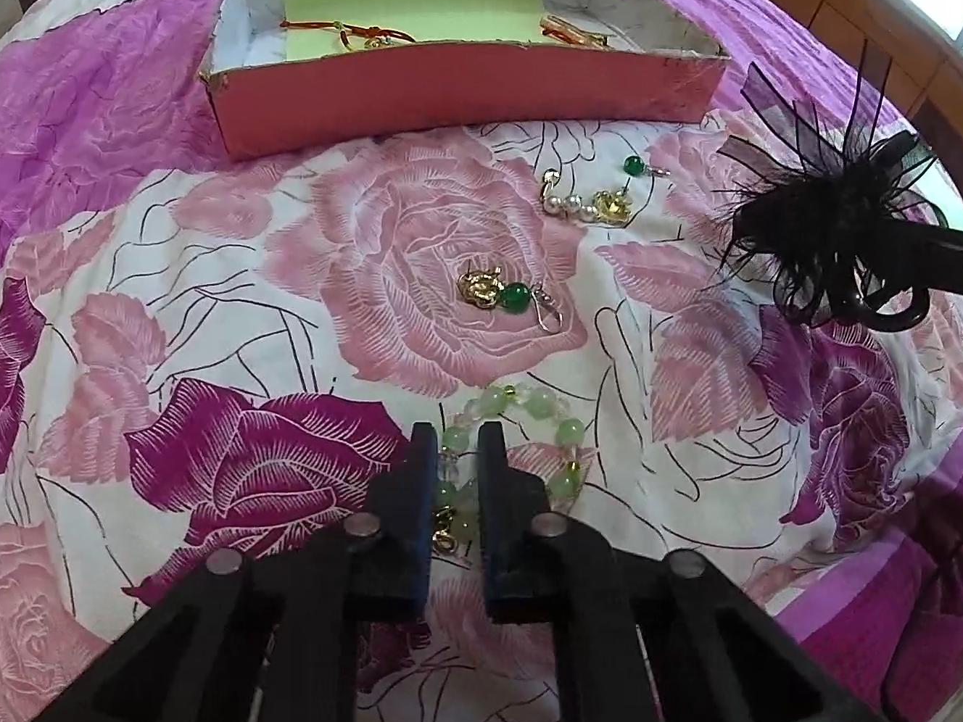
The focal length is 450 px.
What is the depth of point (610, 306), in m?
0.149
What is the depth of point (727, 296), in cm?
15.3
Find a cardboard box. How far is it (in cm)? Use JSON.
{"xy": [665, 65], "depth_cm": 17.5}
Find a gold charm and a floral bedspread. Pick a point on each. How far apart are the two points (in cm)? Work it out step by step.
Gold charm: pixel (480, 288), depth: about 15.1 cm
Floral bedspread: pixel (154, 353), depth: about 11.5 cm
Gap across the image: about 10.4 cm
Depth gap = 15.1 - 11.5 = 3.6 cm
Straight-line distance = sqrt(gap across the image^2 + depth gap^2) = sqrt(10.4^2 + 3.6^2) = 11.0 cm
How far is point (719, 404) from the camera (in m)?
0.129
